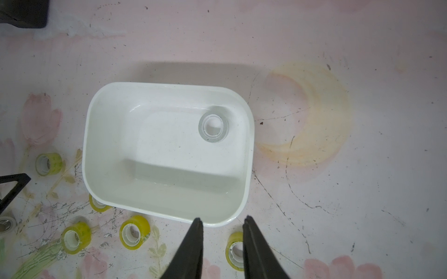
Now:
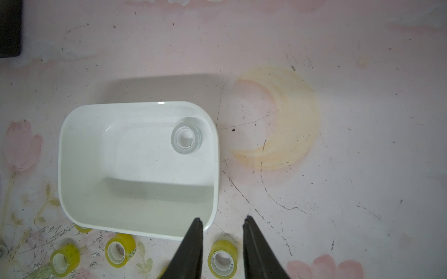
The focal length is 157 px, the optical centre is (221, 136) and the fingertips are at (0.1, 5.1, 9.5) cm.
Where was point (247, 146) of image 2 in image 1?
[274, 141]
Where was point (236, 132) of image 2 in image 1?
[264, 126]
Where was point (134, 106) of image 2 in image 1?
[169, 87]
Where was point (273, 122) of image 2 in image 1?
[303, 119]
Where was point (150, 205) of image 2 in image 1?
[171, 191]
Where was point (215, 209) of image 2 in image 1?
[244, 201]
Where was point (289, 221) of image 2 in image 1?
[310, 220]
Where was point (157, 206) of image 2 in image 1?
[177, 192]
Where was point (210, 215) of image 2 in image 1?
[239, 206]
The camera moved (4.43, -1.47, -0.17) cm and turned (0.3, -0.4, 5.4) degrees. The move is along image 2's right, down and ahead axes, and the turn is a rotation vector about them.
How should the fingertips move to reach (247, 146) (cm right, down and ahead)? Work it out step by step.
Match in image 1: (274, 141)
Lens distortion: small
Corrected for the turn = (274, 141) rotated by (-0.3, 0.4, -5.4) degrees = (276, 137)
Shift in x = 276 - 247 = 29 px
Pixels from centre = 276 - 221 = 55 px
Depth = (focal length * move right - pixels from centre * move ahead) / shift = (157 * 4.43 - 55 * (-0.17)) / 29 = (695.51 - (-9.35)) / 29 = 704.86 / 29 = 24.3 cm
Right of the camera = (x - centre x) * depth / focal length = (247 - 221) * 24.3 / 157 = 4.0 cm
Down from the camera = (y - centre y) * depth / focal length = (146 - 136) * 24.3 / 157 = 1.5 cm
Offset = (right, down, depth) - fingertips = (4.0, 1.5, 24.3) - (0.1, 5.1, 9.5) = (3.9, -3.6, 14.8) cm
Between the fingers? no
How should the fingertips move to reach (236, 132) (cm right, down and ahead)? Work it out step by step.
Match in image 1: (264, 126)
Lens distortion: small
Corrected for the turn = (264, 126) rotated by (-0.3, 0.4, -5.4) degrees = (264, 123)
Shift in x = 264 - 236 = 28 px
Pixels from centre = 264 - 221 = 43 px
Depth = (focal length * move right - pixels from centre * move ahead) / shift = (157 * 4.43 - 43 * (-0.17)) / 28 = (695.51 - (-7.31)) / 28 = 702.82 / 28 = 25.1 cm
Right of the camera = (x - centre x) * depth / focal length = (236 - 221) * 25.1 / 157 = 2.4 cm
Down from the camera = (y - centre y) * depth / focal length = (132 - 136) * 25.1 / 157 = -0.6 cm
Offset = (right, down, depth) - fingertips = (2.4, -0.6, 25.1) - (0.1, 5.1, 9.5) = (2.3, -5.7, 15.6) cm
Between the fingers? no
